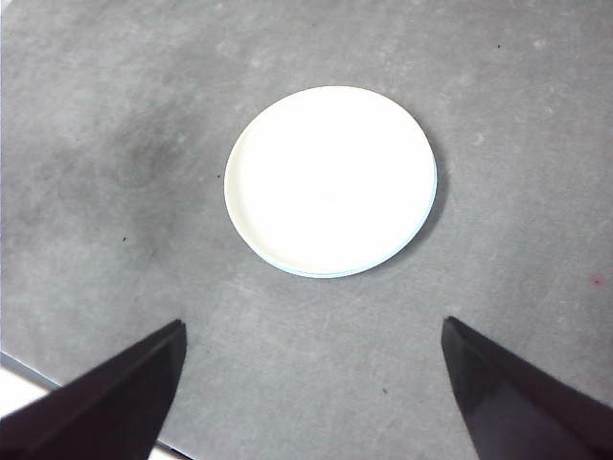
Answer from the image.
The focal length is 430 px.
Q1. Does the white plate surpass 10 cm in width?
A1. yes

Q2. Report the depth value at the white plate. No need to be exact.
A2. about 44 cm

